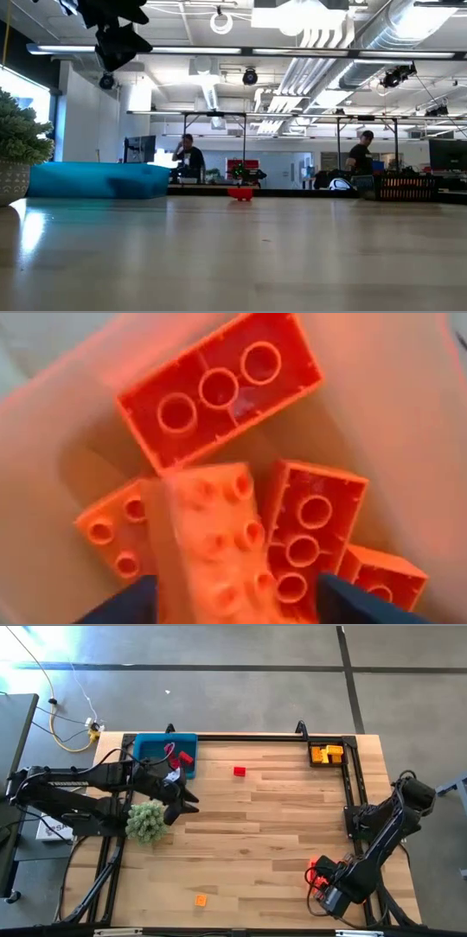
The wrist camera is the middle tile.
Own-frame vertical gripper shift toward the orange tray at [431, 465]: up
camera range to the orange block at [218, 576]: 0.11 meters
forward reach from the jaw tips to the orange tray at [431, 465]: 0.07 meters
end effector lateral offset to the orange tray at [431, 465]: right 0.09 meters
